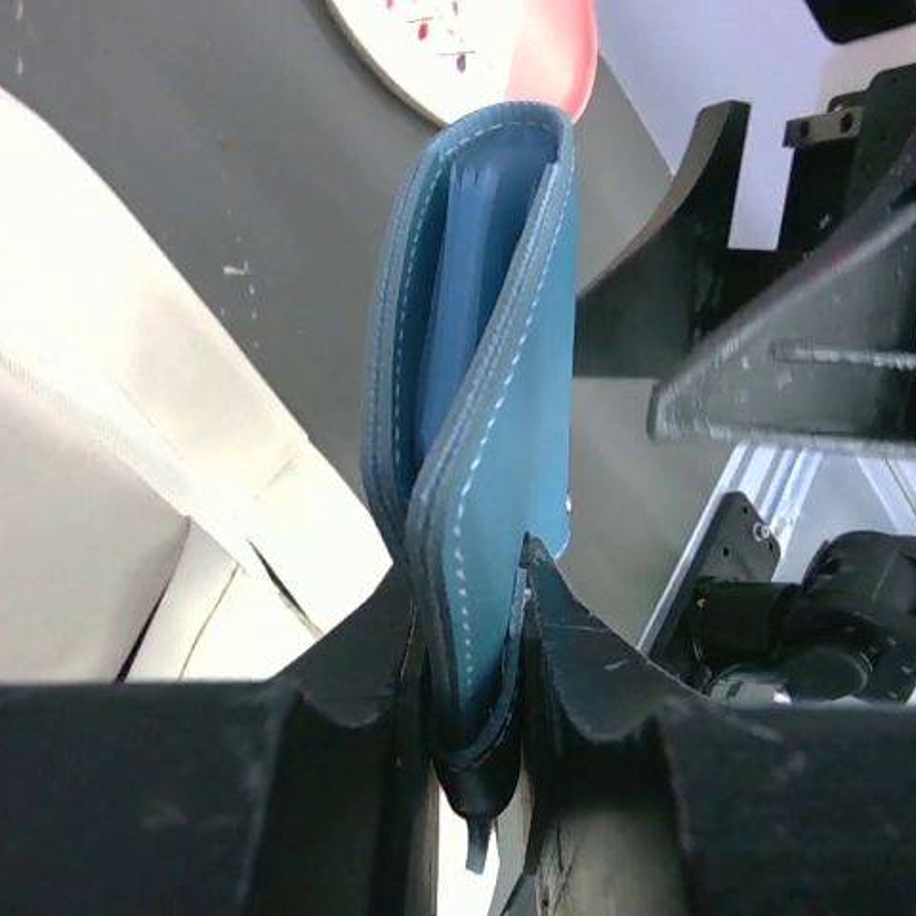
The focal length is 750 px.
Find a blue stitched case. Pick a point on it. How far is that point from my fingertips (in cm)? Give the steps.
Where the fingertips would meet: pixel (480, 555), depth ≈ 14.9 cm
Blue stitched case: pixel (476, 382), depth ≈ 8.7 cm
Forward = object depth − fingertip depth = 8.7 − 14.9 = -6.2 cm
Right of the fingertips ≈ -0.1 cm
Down from the fingertips ≈ -2.8 cm
Total distance = √(forward² + right² + down²) = √((-6.2)² + (-0.1)² + (-2.8)²) = 6.8 cm
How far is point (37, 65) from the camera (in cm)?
28.4
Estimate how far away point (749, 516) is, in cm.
53.7
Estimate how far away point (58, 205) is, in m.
0.239
